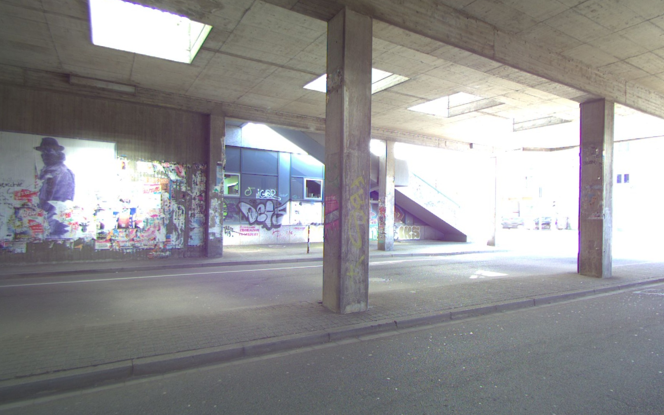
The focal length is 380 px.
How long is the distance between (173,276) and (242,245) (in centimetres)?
719

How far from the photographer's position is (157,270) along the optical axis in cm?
974

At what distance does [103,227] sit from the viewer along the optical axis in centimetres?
1102

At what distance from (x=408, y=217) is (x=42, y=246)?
1622cm

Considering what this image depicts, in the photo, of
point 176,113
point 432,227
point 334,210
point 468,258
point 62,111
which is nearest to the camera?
point 334,210

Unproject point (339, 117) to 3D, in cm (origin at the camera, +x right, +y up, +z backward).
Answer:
(11, 117, -522)

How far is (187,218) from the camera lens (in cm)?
1216

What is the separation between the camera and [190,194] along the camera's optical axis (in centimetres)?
1227

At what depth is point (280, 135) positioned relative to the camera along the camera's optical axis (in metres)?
16.0

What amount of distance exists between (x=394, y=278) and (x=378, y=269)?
1491 mm

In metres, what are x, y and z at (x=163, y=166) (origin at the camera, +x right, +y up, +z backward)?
(-5.14, 1.21, -11.85)

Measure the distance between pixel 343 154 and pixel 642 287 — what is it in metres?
7.25

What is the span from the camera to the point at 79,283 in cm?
777

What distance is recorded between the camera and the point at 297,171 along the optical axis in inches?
705

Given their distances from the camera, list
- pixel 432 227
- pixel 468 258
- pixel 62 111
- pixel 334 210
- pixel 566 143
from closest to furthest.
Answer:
pixel 334 210, pixel 62 111, pixel 468 258, pixel 566 143, pixel 432 227

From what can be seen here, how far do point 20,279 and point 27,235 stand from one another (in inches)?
102

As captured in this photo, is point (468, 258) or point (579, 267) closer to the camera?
point (579, 267)

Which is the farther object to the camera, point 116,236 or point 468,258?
point 468,258

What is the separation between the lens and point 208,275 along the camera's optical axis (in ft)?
29.6

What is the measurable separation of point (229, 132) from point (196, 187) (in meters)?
4.65

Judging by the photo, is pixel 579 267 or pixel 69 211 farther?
pixel 69 211

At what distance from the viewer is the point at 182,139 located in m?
12.1

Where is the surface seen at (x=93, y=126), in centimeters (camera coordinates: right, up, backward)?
(-669, 218, -1092)
